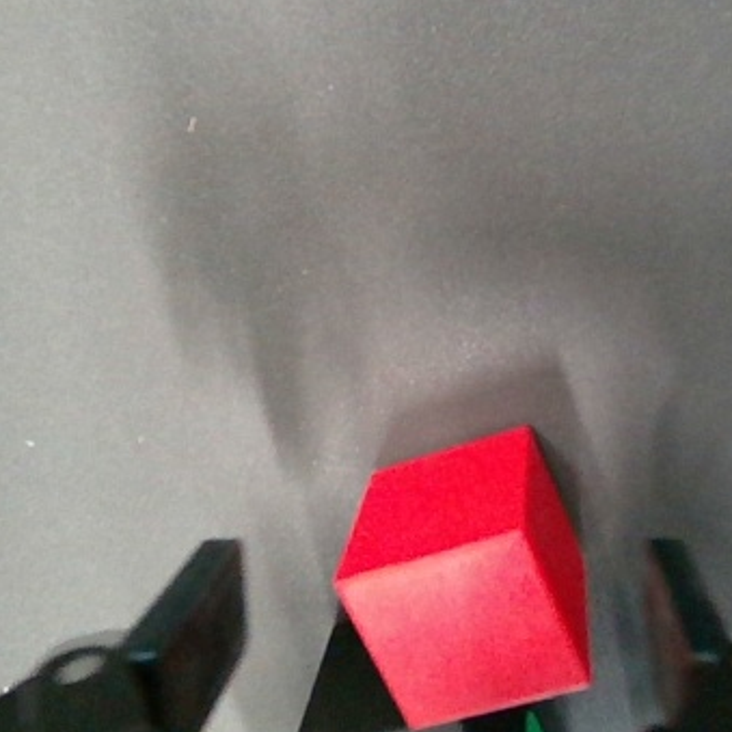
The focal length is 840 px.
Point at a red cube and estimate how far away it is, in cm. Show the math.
Pixel: (463, 566)
Opposite edges: (424, 458), (500, 708)
Span in the image = sqrt((500 - 424)^2 + (708 - 458)^2) = 261 px
True span ≈ 4.7 cm
Distance from the camera = focal length * true span / span in the image = 840 * 4.7 / 261 = 15.1 cm
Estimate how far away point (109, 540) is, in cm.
18.2
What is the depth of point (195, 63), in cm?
14.9
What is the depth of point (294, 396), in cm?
16.9
